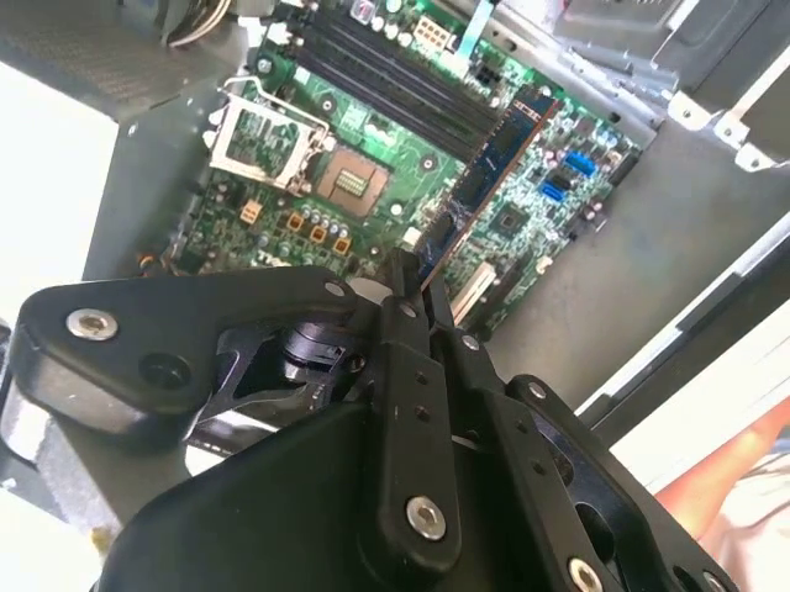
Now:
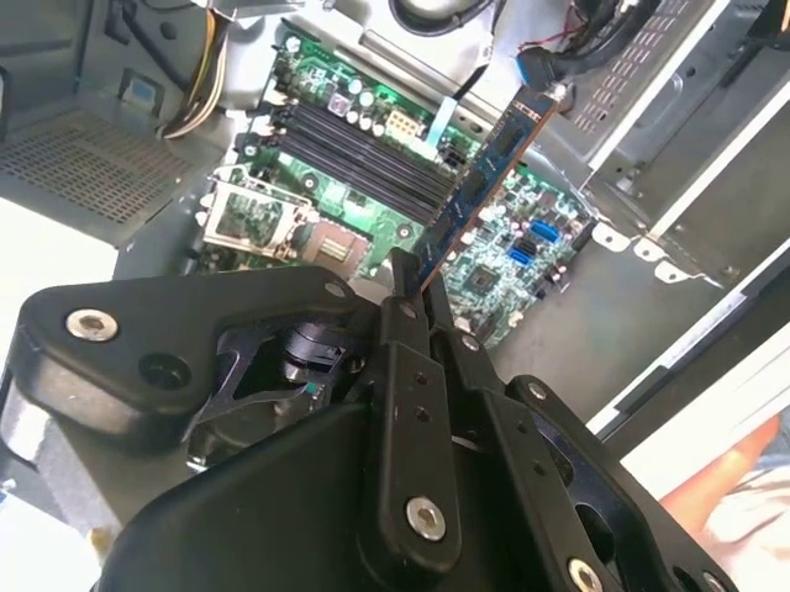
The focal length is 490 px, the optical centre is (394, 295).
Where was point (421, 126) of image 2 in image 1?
[452, 36]
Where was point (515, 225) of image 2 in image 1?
[549, 154]
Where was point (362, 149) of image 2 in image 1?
[386, 65]
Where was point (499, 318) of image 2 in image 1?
[526, 264]
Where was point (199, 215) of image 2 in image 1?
[207, 134]
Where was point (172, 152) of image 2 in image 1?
[178, 58]
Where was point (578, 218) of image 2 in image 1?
[616, 149]
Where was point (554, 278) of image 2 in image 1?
[589, 216]
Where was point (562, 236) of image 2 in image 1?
[598, 169]
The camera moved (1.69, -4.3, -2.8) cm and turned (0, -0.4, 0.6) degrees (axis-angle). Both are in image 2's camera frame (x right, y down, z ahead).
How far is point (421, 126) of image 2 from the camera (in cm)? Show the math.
Same point in image 1: (452, 36)
Lens distortion: small
Without the rotation = (452, 36) rotated by (0, 0.4, -0.6) degrees = (453, 35)
Disparity in y = 35 - 126 = -91 px
Pixels from centre = 35 - 295 = -260 px
Depth = (focal length · move down - pixels from centre · move ahead) / disparity = (490 · (-4.3) - (-260) · (-2.8)) / (-91) = (-2107 - 728) / (-91) = -2835 / (-91) = 31.2 cm
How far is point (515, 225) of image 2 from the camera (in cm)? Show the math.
Same point in image 1: (549, 154)
Lens distortion: small
Without the rotation = (549, 154) rotated by (0, 0.4, -0.6) degrees = (551, 152)
Disparity in y = 152 - 225 = -73 px
Pixels from centre = 152 - 295 = -143 px
Depth = (focal length · move down - pixels from centre · move ahead) / disparity = (490 · (-4.3) - (-143) · (-2.8)) / (-73) = (-2107 - 400.4) / (-73) = -2507.4 / (-73) = 34.3 cm
